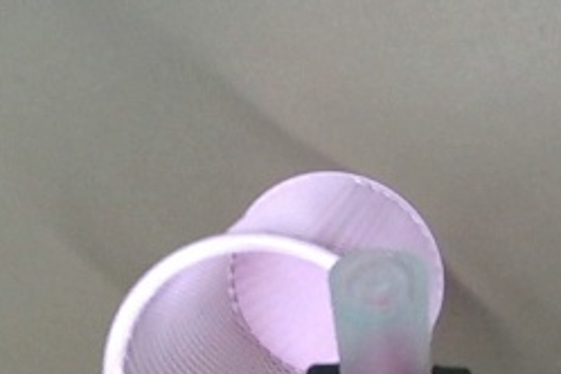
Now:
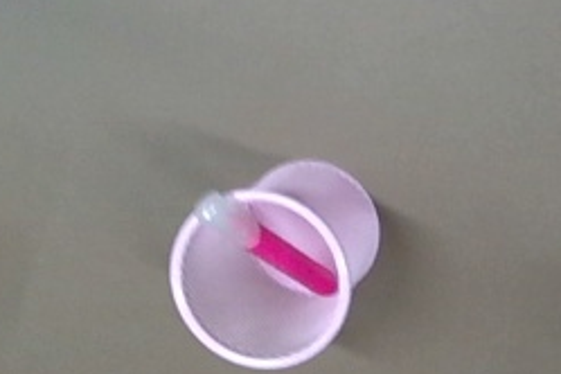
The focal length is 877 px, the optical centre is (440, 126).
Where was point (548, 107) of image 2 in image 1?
out of view
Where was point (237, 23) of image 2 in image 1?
out of view
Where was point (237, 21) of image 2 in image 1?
out of view
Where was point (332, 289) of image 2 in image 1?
out of view
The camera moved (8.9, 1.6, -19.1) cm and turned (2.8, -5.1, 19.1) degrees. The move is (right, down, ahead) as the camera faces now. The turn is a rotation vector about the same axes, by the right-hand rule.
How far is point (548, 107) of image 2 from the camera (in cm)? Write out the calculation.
In image 1: out of view, so can't triangulate
Estimated depth ≈ 49.0 cm
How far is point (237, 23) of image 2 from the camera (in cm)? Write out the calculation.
In image 1: out of view, so can't triangulate
Estimated depth ≈ 50.4 cm
